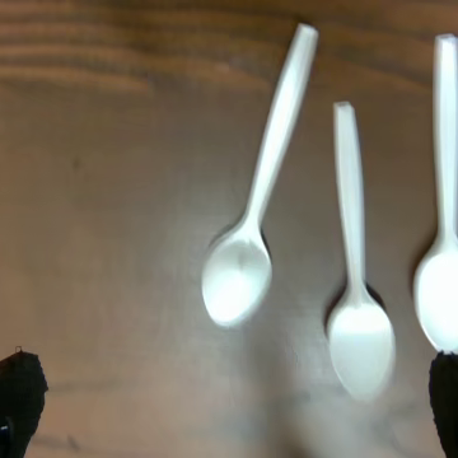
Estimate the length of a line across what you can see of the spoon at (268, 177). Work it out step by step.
Physical size ≈ 16.9 cm
Opposite edges: (220, 325), (317, 31)
Size in pixels = √((317 - 220)² + (325 - 31)²) = 310 px
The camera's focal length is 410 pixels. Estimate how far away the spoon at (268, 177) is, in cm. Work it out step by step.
Distance = focal length × physical size / size in pixels = 410 × 16.9 / 310 = 22.4 cm
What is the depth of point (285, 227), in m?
0.23
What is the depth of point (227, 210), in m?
0.23
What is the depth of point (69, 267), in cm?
24.5
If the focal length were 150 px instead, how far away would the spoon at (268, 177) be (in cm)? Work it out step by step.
Distance = focal length × physical size / size in pixels = 150 × 16.9 / 310 = 8.2 cm
